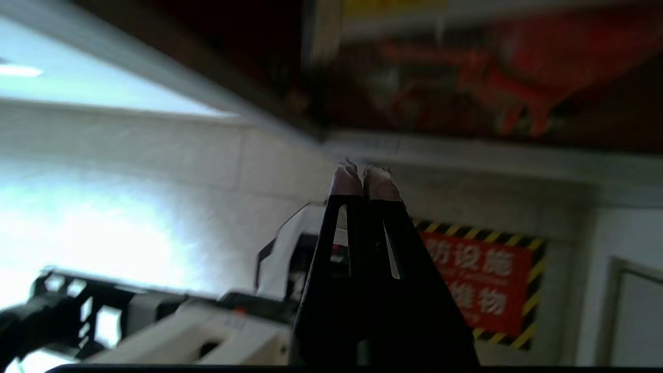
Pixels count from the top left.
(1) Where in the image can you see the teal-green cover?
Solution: Not found.
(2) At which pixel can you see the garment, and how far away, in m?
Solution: Not visible.
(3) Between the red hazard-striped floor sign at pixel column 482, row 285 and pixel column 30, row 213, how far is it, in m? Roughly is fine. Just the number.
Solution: 2.5
